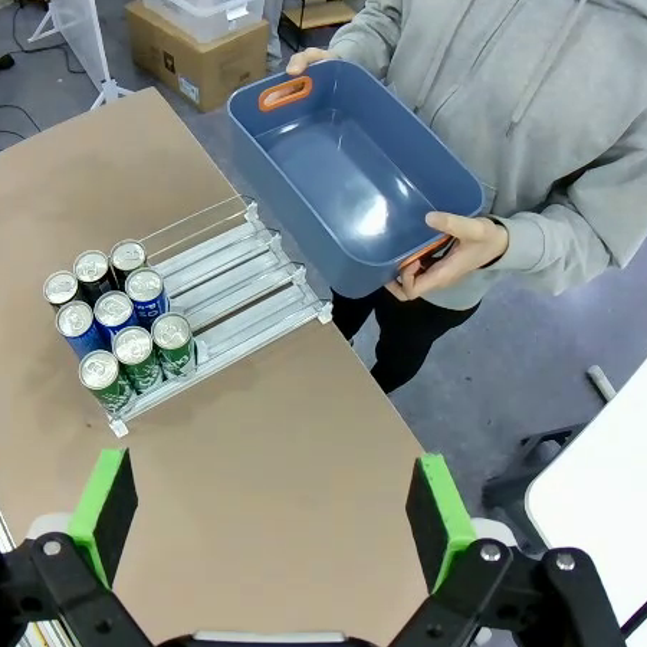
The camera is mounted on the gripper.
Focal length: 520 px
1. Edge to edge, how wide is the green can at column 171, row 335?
The green can at column 171, row 335 measures 50 millimetres across.
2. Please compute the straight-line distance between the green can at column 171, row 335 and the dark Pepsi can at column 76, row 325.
Taking depth into account, the green can at column 171, row 335 and the dark Pepsi can at column 76, row 325 are 128 millimetres apart.
